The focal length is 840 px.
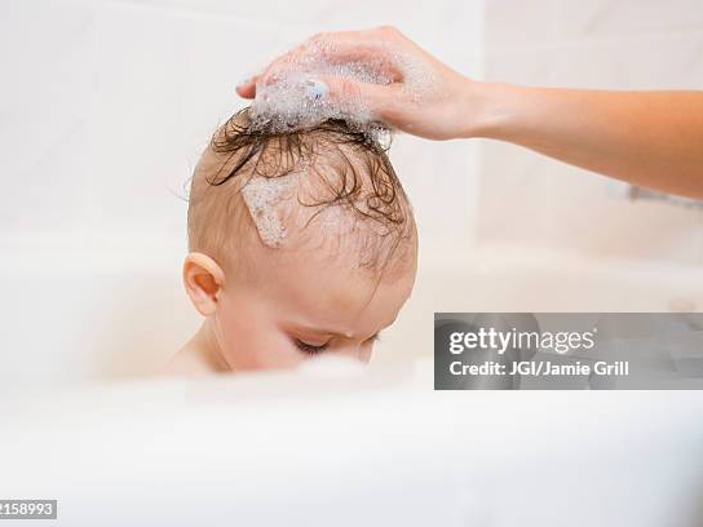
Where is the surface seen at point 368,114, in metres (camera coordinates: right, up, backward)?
(0.02, 0.13, -0.73)

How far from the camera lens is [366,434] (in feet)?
1.86

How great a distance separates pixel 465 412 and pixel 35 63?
0.70m

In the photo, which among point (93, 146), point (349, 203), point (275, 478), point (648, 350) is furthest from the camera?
point (93, 146)

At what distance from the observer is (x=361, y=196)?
2.37 feet

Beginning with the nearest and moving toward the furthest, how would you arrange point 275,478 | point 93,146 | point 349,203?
point 275,478
point 349,203
point 93,146

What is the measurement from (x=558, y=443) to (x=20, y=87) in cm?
75

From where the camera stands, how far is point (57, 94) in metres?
1.04

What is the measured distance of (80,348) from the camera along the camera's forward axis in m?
0.98

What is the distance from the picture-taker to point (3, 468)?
51cm

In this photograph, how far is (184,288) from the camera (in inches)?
35.5

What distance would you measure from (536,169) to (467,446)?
28.3 inches

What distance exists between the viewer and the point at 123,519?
0.50 meters

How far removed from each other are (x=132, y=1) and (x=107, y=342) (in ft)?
1.42

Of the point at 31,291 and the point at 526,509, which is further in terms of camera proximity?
the point at 31,291

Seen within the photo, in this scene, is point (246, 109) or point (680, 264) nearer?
point (246, 109)

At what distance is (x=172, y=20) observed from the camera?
108 centimetres

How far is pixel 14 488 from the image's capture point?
510mm

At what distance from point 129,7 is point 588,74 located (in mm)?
628

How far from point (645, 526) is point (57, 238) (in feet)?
2.41

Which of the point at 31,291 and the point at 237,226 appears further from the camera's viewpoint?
the point at 31,291

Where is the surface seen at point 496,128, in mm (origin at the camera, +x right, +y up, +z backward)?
(140, 130, -809)

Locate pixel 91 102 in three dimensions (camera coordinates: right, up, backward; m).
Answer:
(-0.33, 0.20, -1.07)
